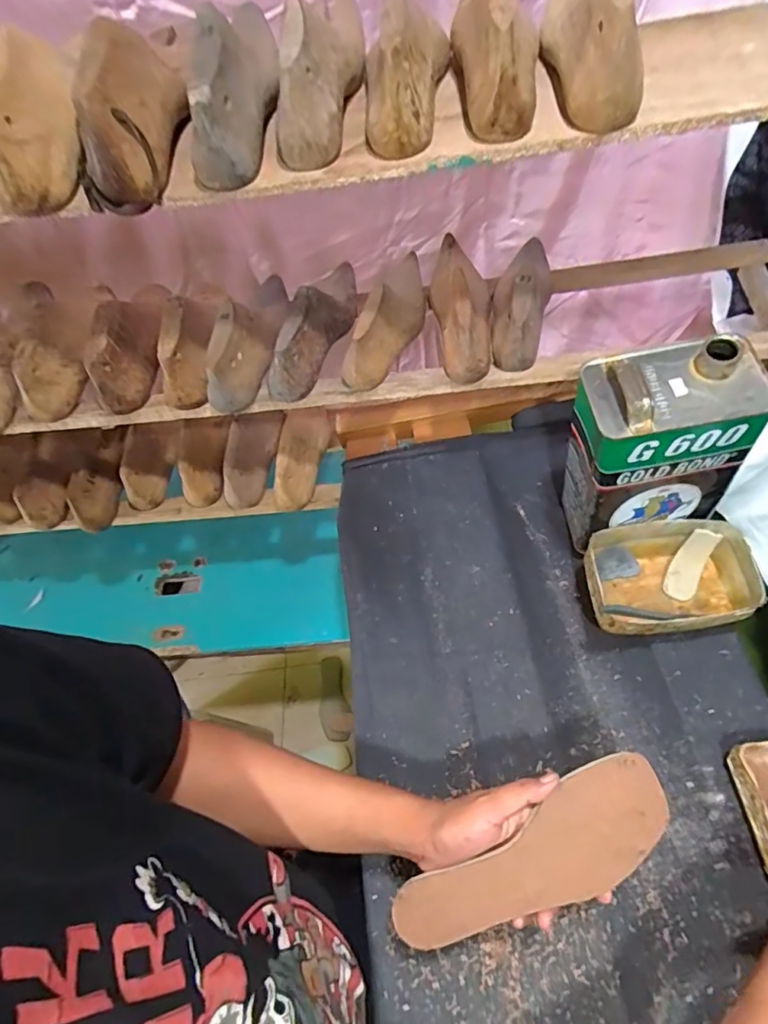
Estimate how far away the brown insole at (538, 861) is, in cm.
43.6
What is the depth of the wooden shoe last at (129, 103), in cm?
44.8
